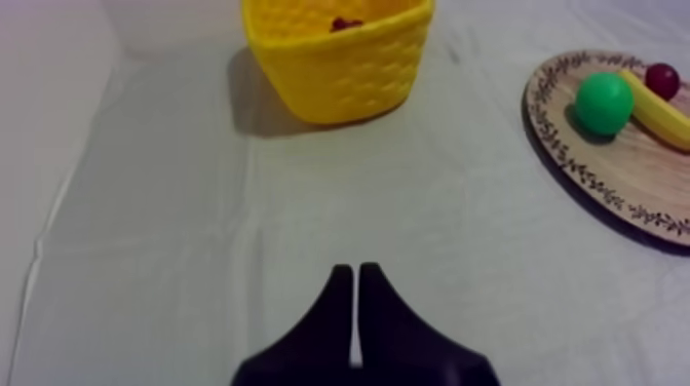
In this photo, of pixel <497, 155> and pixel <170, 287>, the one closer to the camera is pixel <170, 287>.
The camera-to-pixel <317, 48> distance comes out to 33.7 cm.
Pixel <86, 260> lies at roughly 35.0 cm from the camera.
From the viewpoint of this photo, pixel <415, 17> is 34.6 cm away.
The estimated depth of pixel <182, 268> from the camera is 33.1 cm.
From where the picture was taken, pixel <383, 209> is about 34.7 cm away.
